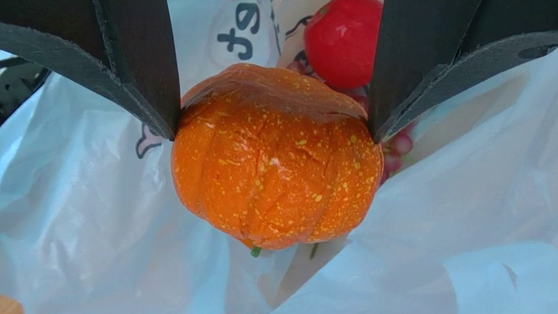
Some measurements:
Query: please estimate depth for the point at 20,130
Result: 183 millimeters.
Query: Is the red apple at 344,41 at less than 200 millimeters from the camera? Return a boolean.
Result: False
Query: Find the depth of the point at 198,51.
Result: 267 millimeters.
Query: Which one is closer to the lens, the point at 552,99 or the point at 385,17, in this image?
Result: The point at 385,17.
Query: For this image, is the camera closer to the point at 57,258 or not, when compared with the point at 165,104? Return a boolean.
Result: False
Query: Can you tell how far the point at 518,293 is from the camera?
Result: 174 millimeters.
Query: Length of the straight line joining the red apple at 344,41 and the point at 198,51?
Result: 124 millimeters.
